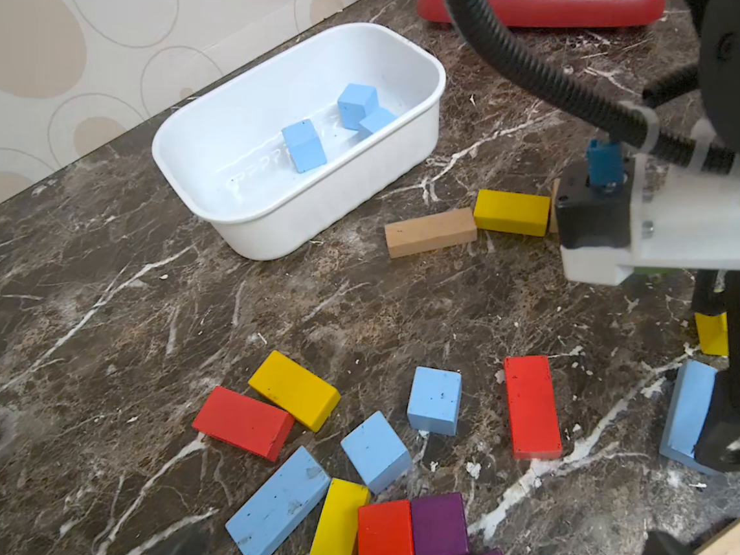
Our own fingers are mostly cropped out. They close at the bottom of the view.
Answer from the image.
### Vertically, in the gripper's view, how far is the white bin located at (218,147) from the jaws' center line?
2.6 centimetres up

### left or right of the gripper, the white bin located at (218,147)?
left

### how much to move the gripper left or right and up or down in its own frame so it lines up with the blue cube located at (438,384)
0.9 centimetres right / 7.7 centimetres down

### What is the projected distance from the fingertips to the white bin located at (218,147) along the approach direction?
37.9 centimetres

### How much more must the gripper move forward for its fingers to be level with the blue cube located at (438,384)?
16.1 centimetres

